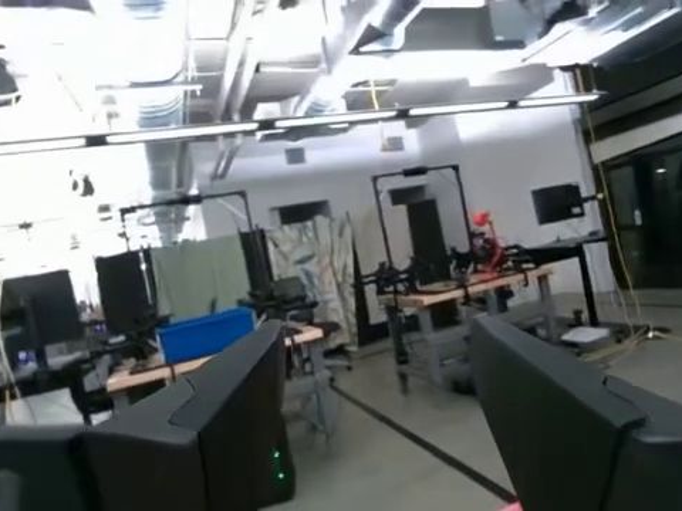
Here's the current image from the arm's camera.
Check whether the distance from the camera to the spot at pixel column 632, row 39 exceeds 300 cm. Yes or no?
yes
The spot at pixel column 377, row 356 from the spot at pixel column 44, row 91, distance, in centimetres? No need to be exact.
412 cm
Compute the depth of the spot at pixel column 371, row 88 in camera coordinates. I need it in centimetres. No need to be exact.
448 cm, roughly.
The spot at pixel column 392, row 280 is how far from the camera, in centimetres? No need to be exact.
The camera is 385 cm from the spot at pixel column 392, row 280.
